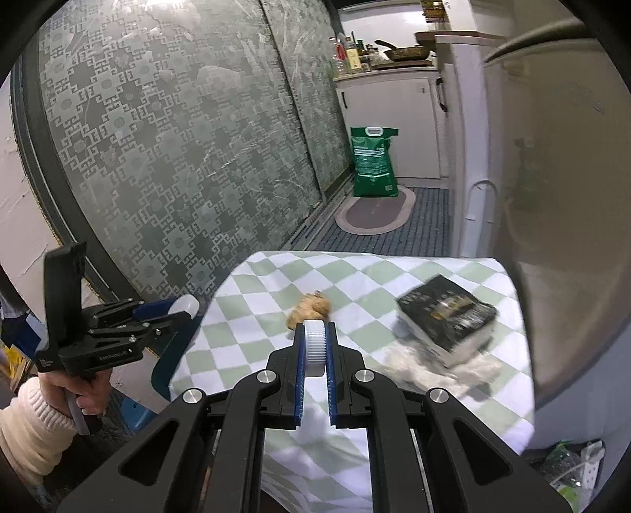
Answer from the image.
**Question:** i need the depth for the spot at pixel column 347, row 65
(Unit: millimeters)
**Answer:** Around 1024 mm.

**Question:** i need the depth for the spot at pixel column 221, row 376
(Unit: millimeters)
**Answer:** Around 188 mm.

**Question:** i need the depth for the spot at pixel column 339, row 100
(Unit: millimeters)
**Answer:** Around 1140 mm.

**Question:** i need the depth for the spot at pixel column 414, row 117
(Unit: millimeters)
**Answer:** Around 1039 mm.

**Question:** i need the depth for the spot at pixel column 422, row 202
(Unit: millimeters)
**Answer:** Around 1183 mm.

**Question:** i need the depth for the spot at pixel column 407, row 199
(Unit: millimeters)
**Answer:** Around 1241 mm.

